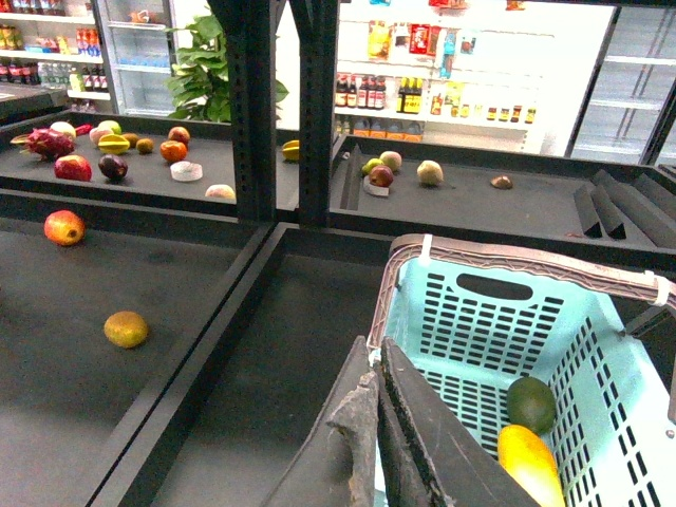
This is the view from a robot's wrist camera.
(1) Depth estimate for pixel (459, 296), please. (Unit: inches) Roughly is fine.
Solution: 24 inches
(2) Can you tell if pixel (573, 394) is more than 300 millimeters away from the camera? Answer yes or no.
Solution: Yes
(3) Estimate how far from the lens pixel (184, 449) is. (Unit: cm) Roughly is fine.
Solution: 54 centimeters
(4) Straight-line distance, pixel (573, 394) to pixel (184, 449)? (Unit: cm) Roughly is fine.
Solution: 51 centimeters
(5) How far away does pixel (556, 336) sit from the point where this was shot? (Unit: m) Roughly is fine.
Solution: 0.60 meters
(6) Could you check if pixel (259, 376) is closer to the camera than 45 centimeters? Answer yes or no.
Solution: No
